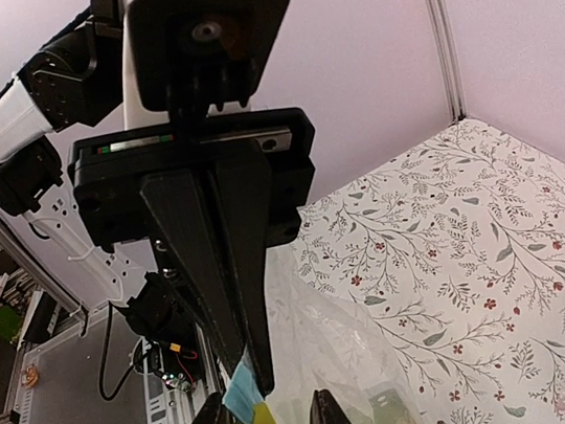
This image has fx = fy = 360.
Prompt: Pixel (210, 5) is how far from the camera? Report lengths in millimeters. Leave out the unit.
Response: 67

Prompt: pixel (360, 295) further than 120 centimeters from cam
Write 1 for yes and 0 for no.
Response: 0

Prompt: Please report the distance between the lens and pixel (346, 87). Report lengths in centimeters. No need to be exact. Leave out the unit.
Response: 69

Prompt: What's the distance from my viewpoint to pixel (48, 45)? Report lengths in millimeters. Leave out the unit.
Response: 182

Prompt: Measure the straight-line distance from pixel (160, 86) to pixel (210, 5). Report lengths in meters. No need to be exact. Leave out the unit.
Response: 0.03

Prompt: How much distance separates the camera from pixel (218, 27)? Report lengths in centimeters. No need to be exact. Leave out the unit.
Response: 7

